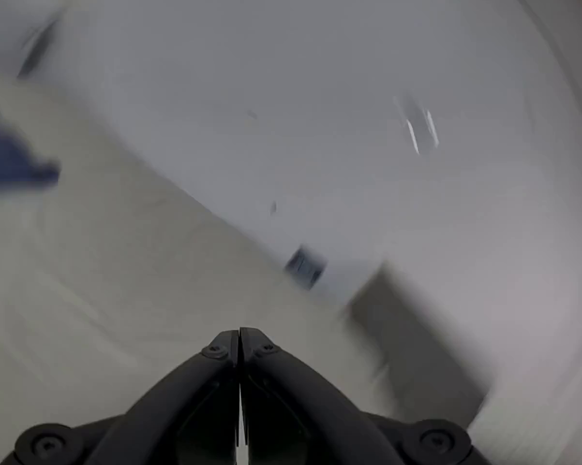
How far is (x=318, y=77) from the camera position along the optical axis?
1.155 metres

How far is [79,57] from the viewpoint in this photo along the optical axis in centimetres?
92.2

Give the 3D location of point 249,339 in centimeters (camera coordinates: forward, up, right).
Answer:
(9.5, -3.9, -1.4)

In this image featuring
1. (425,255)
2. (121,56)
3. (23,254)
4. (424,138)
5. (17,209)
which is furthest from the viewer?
(425,255)

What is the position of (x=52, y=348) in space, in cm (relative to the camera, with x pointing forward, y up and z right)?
(20.8, -13.8, -25.4)

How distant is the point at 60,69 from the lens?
2.998 feet

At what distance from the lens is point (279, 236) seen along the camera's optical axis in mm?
1309

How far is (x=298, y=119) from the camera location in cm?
119.3

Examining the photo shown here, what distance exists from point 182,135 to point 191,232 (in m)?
0.567

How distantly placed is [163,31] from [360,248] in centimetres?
146.4

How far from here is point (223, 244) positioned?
988 millimetres

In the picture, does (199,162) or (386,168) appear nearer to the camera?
(199,162)

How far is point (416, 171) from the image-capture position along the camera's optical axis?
1.334m

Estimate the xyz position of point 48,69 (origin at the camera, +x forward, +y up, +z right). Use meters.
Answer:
(0.796, 0.784, -1.137)

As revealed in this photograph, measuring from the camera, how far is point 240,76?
1.102m

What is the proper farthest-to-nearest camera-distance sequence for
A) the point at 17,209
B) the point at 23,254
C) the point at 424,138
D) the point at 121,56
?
the point at 424,138, the point at 121,56, the point at 17,209, the point at 23,254

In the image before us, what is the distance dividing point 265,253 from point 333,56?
1.010 meters

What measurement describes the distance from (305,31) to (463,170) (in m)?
1.119

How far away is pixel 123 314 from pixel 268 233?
3.190ft

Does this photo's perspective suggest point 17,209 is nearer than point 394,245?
Yes

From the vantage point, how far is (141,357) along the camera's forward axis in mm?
318

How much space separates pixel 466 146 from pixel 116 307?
1.712 metres

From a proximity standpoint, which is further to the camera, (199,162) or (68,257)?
(199,162)
